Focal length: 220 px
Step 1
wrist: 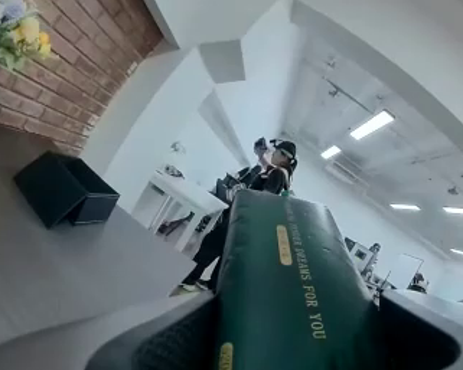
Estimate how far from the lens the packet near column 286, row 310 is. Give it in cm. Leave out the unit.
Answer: 8.9
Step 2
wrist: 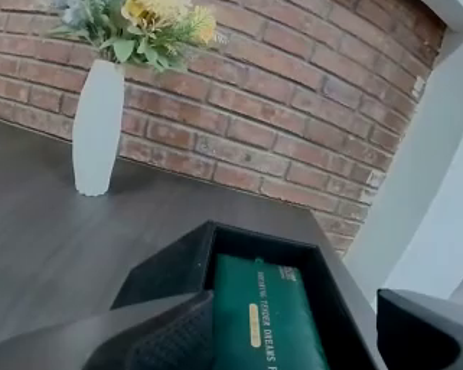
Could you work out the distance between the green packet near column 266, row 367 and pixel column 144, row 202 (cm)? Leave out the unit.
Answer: 34.2
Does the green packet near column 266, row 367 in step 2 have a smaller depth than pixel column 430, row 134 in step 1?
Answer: yes
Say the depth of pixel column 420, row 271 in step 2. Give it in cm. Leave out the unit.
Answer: 42.3
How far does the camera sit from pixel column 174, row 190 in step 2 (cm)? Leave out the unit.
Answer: 46.0
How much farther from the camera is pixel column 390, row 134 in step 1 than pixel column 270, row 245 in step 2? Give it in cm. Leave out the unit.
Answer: 261.7
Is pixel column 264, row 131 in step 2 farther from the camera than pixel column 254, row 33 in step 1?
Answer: no
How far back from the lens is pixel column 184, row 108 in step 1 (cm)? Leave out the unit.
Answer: 127.0
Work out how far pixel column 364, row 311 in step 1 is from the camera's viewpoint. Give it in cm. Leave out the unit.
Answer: 8.2
